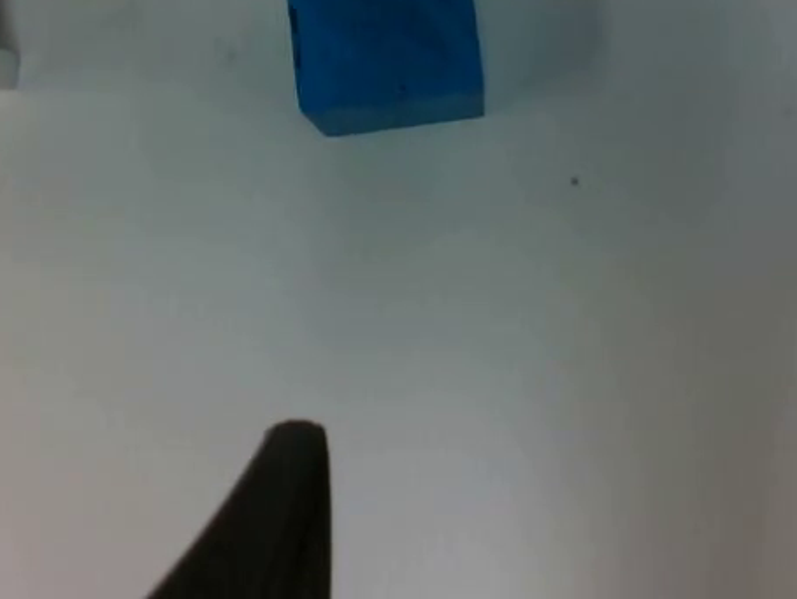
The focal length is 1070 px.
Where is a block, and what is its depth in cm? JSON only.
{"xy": [387, 58], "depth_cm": 28.4}
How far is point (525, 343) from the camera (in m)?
0.32
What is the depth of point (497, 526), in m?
0.32
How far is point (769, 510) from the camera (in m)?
0.31
